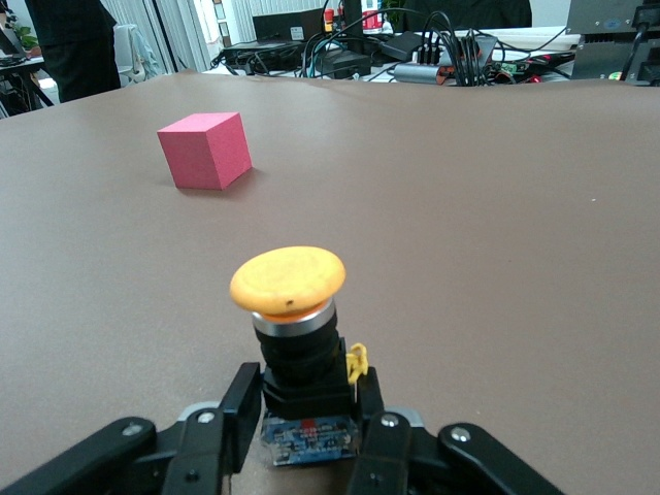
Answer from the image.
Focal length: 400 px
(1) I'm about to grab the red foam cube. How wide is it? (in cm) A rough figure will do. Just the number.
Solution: 8
